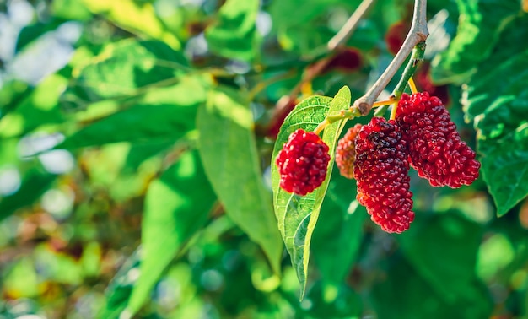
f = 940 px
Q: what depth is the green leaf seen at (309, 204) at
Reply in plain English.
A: About 20.8 centimetres from the camera.
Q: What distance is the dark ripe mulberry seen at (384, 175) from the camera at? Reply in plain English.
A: It's about 20.2 centimetres away.
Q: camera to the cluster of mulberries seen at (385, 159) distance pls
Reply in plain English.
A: 20.2 centimetres.
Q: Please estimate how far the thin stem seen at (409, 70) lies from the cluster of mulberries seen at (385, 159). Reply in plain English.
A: About 2.1 centimetres apart.
